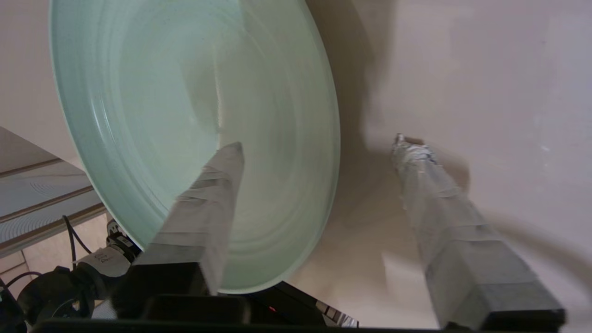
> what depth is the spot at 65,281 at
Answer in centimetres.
Close to 51 cm.
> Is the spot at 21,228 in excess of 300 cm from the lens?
no
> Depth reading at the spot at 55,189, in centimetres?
Roughly 158 cm.
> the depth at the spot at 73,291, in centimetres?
50 cm from the camera.
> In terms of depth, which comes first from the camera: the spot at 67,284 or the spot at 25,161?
The spot at 67,284 sits closer.
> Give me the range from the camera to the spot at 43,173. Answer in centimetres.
About 167 cm from the camera.
